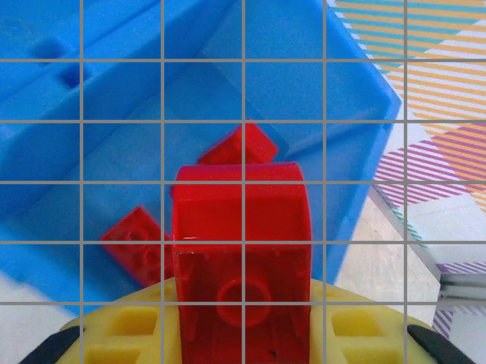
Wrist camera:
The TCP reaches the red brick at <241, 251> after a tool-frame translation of 0 in to the left, 1 in up and 1 in back.
